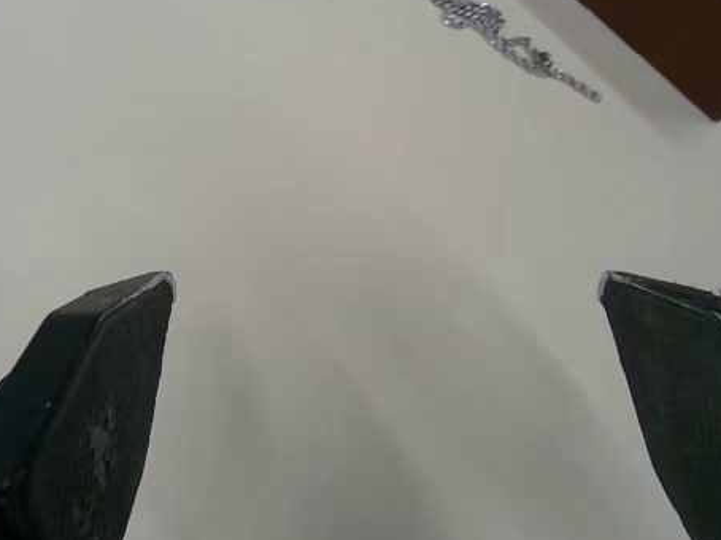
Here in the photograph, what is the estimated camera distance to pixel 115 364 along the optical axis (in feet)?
0.244

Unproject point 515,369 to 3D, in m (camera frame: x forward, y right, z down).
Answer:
(0.154, 0.037, 0.024)

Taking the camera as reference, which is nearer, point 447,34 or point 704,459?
point 704,459

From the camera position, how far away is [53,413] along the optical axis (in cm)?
6.0

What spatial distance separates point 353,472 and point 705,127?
16.0 centimetres

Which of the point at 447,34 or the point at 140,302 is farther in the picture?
the point at 447,34

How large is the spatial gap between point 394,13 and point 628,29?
8.1 centimetres

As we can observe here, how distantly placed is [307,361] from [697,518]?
9.0cm

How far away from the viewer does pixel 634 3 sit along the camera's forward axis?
0.207 metres

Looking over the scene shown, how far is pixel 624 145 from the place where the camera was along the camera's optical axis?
7.80 inches

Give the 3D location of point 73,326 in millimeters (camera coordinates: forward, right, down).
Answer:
(71, -33, 6)

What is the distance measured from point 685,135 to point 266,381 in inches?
6.14

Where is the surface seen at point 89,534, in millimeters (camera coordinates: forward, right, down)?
(67, -29, 28)

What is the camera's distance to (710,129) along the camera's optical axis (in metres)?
0.206

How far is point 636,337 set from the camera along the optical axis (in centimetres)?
9.2

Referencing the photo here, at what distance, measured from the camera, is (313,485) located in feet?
0.449

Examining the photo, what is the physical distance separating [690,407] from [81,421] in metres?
0.071

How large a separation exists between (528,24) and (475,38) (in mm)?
22

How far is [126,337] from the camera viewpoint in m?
0.079

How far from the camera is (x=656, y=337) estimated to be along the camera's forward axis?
0.087 metres

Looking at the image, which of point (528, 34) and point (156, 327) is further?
point (528, 34)
